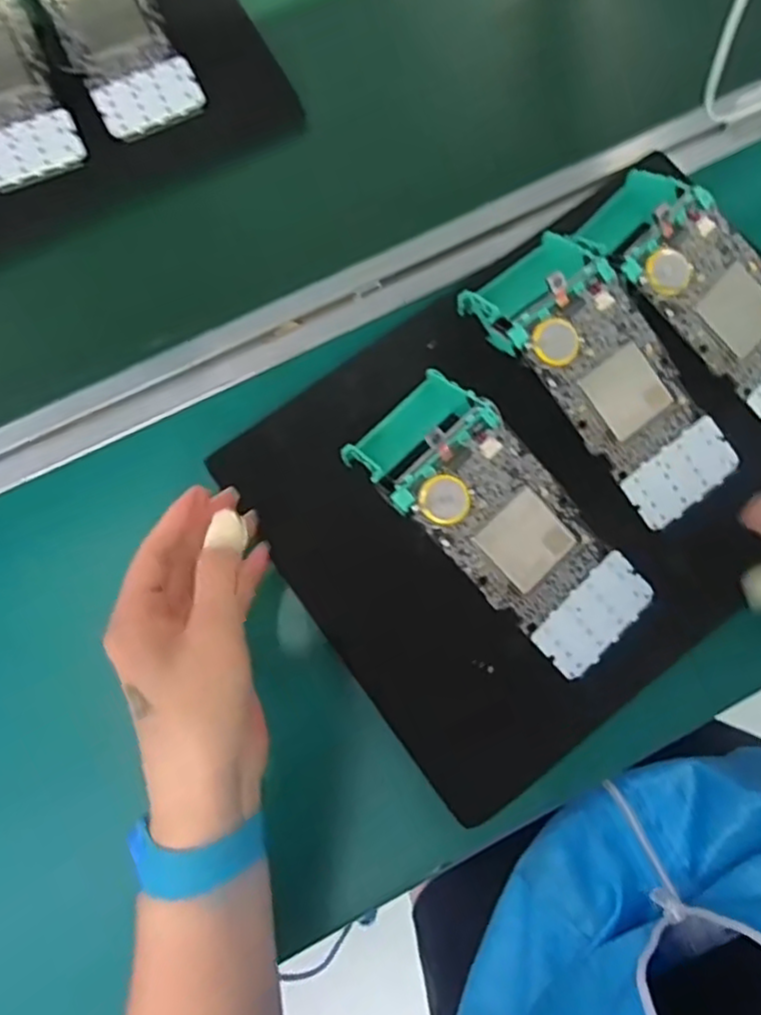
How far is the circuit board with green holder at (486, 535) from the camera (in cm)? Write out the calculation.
Endpoints: (391, 411), (623, 634)
Physical size ~ 16.8 cm
Size in the image = sqrt((623 - 391)**2 + (634 - 411)**2) = 322 px
Focal length ~ 670 px
Depth = focal length * physical size / size in the image = 670 * 16.8 / 322 = 35.0 cm
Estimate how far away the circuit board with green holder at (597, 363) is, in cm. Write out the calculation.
Endpoints: (515, 262), (716, 488)
Physical size ~ 16.7 cm
Size in the image = sqrt((716 - 515)**2 + (488 - 262)**2) = 302 px
Depth = focal length * physical size / size in the image = 670 * 16.7 / 302 = 37.0 cm
